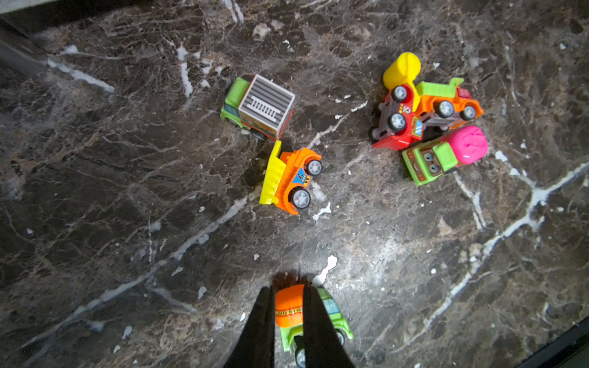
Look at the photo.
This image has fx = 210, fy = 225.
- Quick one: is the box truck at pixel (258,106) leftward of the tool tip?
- Yes.
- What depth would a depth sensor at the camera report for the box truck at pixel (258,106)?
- Close to 0.131 metres.
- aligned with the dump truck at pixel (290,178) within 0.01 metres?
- No.
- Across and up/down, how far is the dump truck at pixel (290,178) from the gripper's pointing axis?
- Move the gripper 0.001 metres right and 0.024 metres up.
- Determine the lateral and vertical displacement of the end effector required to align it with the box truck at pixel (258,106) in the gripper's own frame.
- In the gripper's frame, pointing the fingers straight at the box truck at pixel (258,106) calls for a shift of 0.020 metres left and 0.067 metres up.
